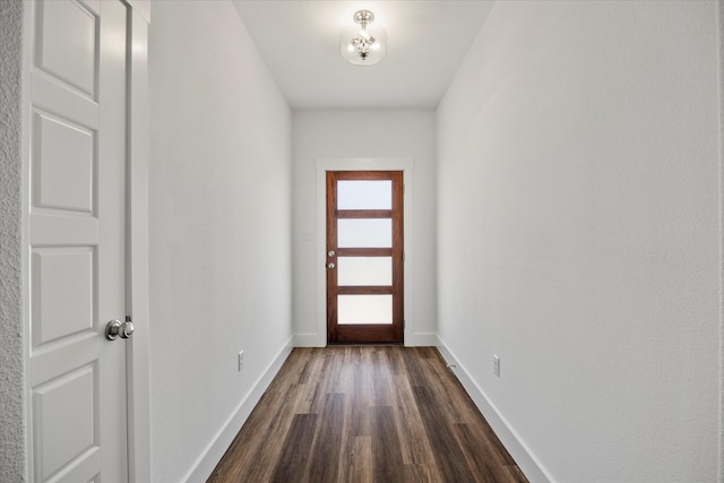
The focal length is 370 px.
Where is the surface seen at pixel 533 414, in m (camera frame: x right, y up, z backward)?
(0.78, -0.78, -1.68)

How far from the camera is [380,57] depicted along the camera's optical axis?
2.49m

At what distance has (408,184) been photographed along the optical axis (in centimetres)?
396

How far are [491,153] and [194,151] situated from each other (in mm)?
1638

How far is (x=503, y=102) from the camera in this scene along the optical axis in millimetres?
2027

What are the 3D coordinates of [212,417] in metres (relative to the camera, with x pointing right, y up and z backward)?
(-0.74, -0.87, -1.83)

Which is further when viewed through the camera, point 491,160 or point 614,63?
point 491,160

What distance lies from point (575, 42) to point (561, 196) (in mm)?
549

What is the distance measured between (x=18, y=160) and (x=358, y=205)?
330 centimetres

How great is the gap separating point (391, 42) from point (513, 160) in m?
1.35

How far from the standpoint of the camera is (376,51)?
246 cm

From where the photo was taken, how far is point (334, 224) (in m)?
4.02

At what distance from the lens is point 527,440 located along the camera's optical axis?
1.74 meters

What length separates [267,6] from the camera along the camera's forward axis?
2.21 m

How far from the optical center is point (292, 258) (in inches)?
156

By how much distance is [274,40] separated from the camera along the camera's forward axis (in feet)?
8.51

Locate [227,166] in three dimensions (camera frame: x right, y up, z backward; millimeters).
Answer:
(-766, 426, -2125)

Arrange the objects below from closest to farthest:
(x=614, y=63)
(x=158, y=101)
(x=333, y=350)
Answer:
(x=614, y=63) < (x=158, y=101) < (x=333, y=350)

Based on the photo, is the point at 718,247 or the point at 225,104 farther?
the point at 225,104

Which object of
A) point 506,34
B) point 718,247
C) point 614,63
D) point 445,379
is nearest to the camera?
point 718,247

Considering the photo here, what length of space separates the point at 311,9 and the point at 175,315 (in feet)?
6.24

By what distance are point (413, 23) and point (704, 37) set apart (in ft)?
6.13

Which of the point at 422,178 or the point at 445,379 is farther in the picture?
the point at 422,178
